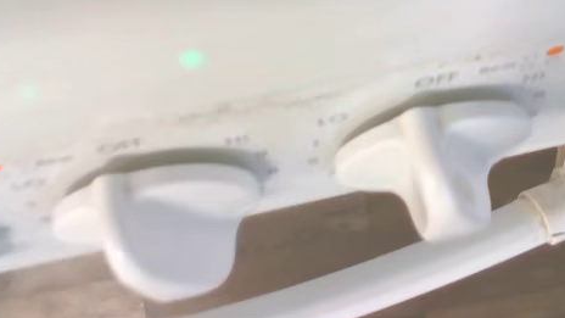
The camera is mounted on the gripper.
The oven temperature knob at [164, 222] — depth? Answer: 16.5 cm
